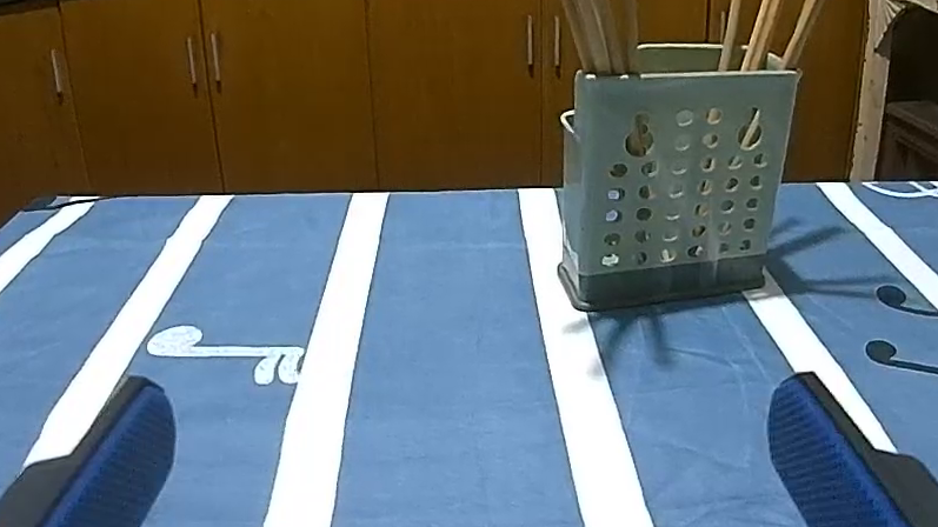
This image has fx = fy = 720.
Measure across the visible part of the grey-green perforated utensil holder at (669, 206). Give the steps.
True size ≈ 15.5 cm
Edges: (678, 297), (680, 44)
Size in pixels = √((680 - 678)² + (297 - 44)²) = 253 px
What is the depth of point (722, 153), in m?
0.39
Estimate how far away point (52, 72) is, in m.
1.52
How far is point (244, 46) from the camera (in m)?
1.52
